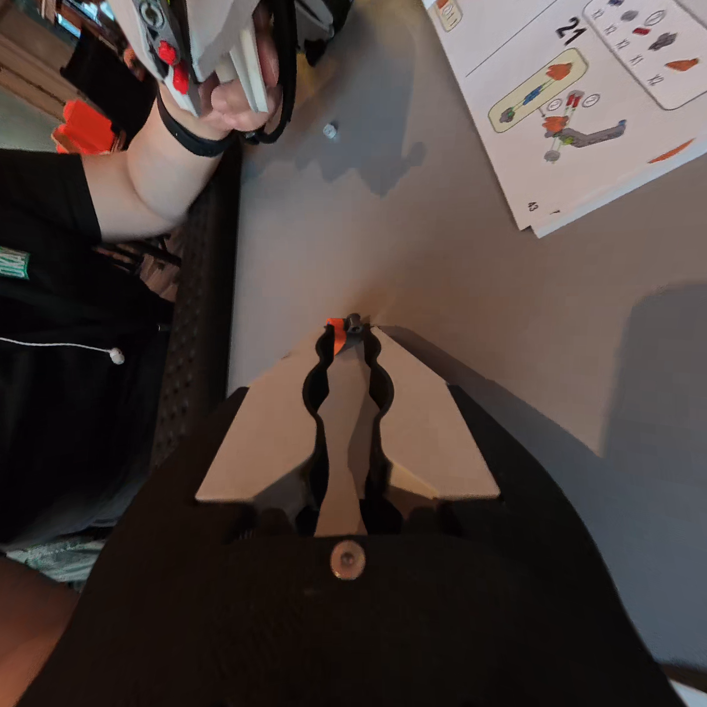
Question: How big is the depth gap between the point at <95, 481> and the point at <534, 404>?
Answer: Around 23.4 centimetres, I think.

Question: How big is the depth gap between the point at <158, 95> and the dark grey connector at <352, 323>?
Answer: Around 10.0 centimetres, I think.

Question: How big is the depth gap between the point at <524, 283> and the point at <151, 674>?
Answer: Around 7.7 centimetres, I think.

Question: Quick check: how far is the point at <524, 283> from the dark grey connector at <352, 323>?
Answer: It's about 7.8 centimetres.

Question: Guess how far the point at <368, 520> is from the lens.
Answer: 13.7 centimetres or so.

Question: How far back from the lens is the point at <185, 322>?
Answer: Depth: 29.4 centimetres.

